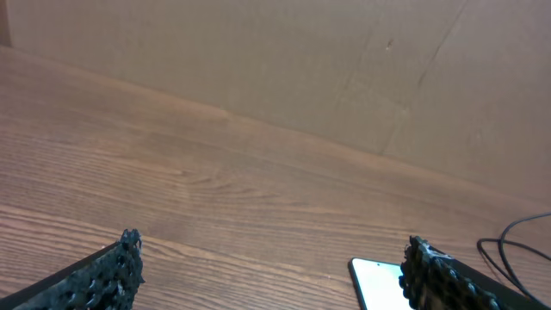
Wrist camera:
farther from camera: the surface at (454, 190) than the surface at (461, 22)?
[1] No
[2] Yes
2
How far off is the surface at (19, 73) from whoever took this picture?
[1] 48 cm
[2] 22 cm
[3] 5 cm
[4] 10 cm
1
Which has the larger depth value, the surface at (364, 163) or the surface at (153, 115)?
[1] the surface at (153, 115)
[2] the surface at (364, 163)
2
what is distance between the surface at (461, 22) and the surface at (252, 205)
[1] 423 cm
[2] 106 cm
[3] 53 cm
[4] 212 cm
3
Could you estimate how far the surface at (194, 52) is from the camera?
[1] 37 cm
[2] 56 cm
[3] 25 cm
2
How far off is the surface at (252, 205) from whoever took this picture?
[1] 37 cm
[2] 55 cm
1
